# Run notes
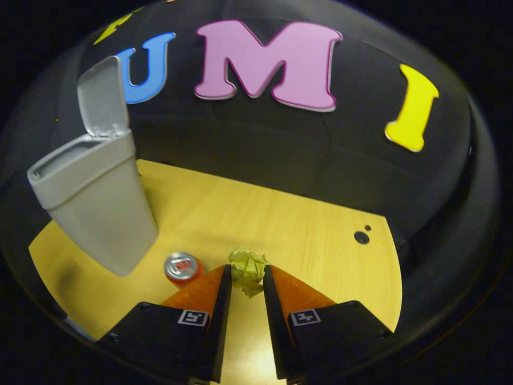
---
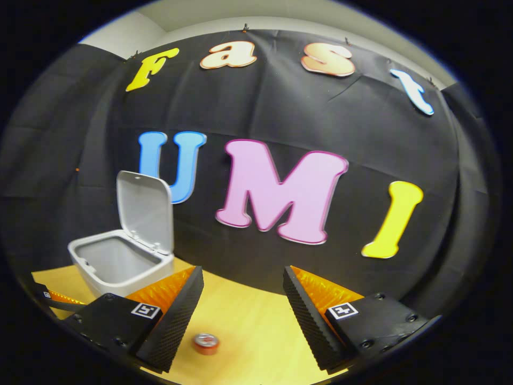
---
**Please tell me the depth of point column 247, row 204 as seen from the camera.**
51.4 cm

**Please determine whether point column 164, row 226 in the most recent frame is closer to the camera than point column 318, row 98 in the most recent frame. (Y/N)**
Y

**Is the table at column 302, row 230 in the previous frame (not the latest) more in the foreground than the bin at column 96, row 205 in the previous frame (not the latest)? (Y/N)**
N

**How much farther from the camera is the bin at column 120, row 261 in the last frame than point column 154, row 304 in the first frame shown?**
25.9 cm

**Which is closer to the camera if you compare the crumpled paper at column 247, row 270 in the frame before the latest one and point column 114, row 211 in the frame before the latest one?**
The crumpled paper at column 247, row 270 in the frame before the latest one

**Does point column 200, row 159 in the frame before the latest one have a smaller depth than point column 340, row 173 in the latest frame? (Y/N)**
N

